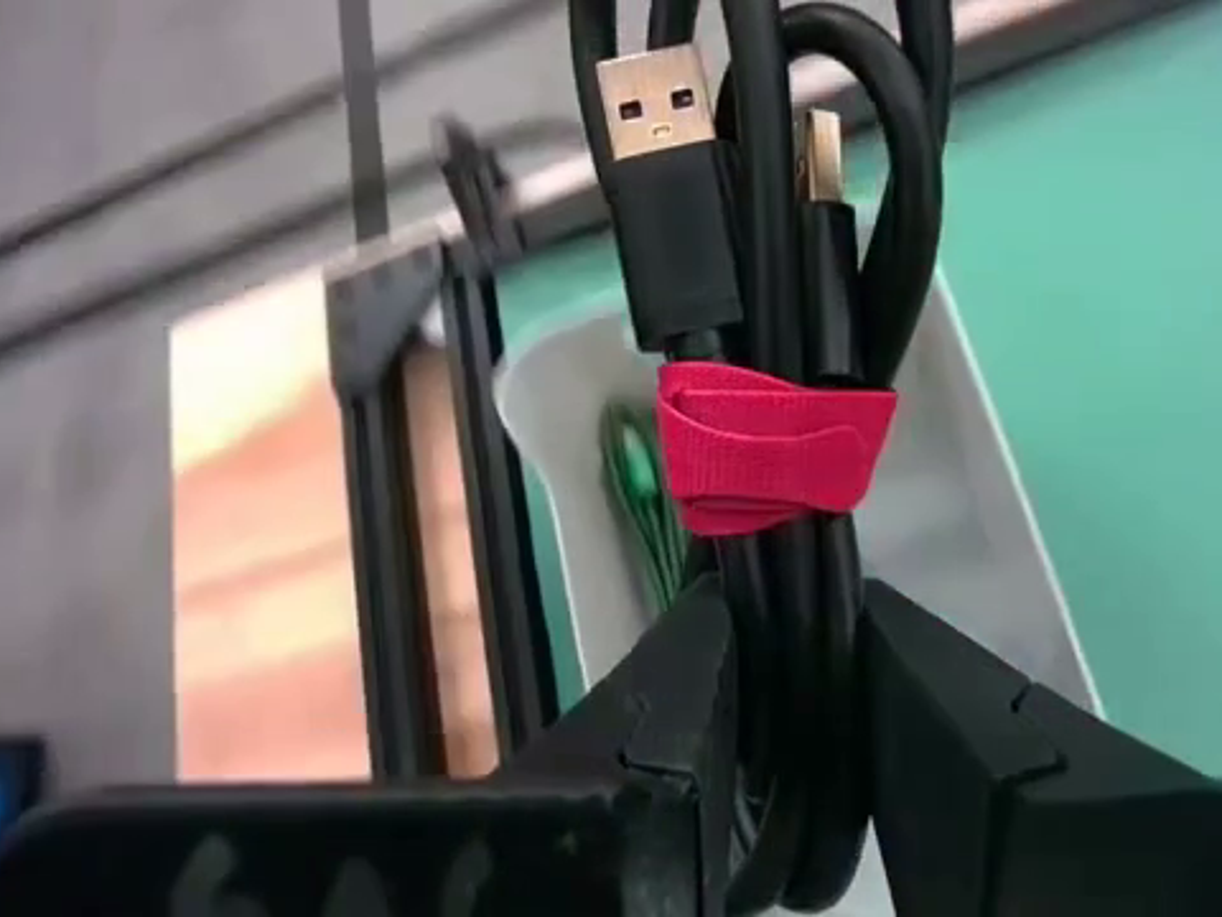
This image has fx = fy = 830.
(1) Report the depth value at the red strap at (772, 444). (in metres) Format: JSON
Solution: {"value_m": 0.088}
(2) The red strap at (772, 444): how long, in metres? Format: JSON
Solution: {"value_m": 0.023}
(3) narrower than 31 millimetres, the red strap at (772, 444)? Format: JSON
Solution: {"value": true}
